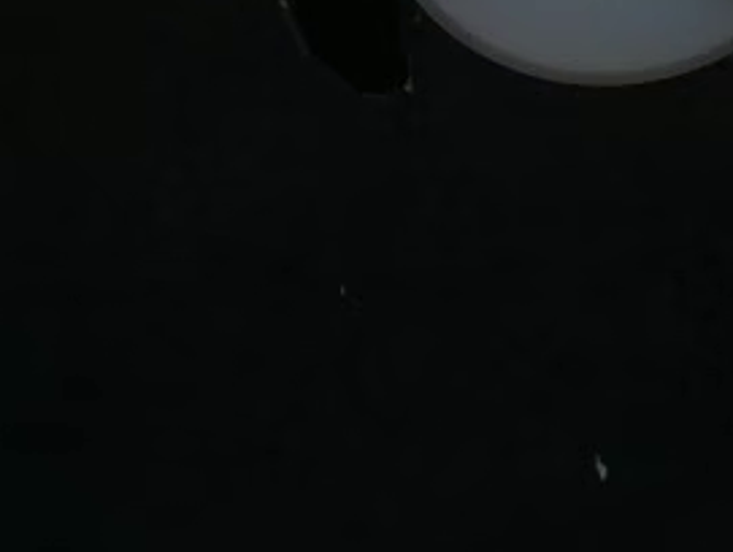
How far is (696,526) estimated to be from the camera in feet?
1.727

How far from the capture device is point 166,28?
65.2cm

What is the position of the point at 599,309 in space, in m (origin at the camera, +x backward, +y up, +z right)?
(-0.553, -0.018, 0.122)

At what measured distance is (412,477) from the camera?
1.855ft

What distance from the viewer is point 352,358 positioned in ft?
1.916

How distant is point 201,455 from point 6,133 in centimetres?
23.2

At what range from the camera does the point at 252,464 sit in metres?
0.591

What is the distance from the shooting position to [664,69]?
82 millimetres

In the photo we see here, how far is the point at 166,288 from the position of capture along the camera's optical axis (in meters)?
0.625

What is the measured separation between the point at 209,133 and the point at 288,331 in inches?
5.04

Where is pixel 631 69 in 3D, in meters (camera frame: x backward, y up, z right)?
(-0.082, 0.016, 0.021)

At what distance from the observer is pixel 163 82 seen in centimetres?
64.7

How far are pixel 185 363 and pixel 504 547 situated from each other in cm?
20.2

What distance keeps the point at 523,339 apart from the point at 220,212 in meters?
0.189

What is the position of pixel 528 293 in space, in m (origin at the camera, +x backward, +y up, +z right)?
(-0.565, -0.009, 0.087)

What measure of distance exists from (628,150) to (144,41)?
0.973ft

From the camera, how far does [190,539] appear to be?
0.595 metres

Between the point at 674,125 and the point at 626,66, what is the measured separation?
19.57 inches
